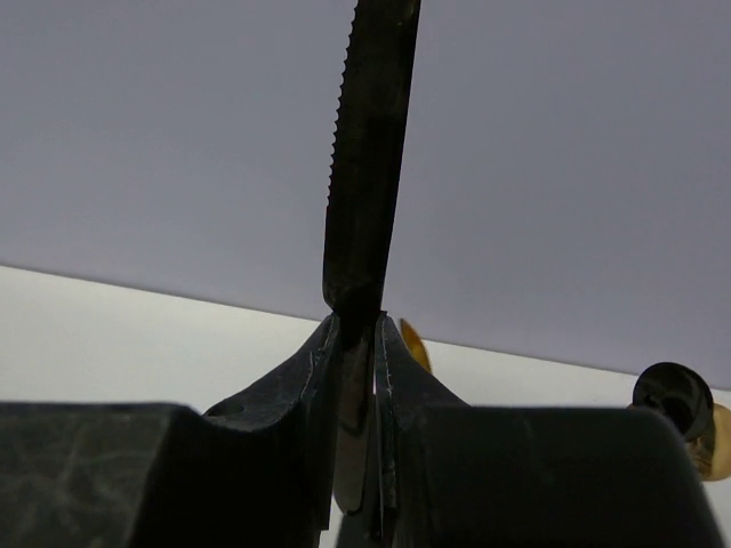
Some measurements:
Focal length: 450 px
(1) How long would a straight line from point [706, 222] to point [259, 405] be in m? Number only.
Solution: 0.39
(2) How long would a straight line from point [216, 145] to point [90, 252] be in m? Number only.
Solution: 0.22
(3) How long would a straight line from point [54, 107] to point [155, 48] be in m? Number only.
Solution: 0.12
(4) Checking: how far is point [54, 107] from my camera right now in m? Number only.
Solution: 0.35
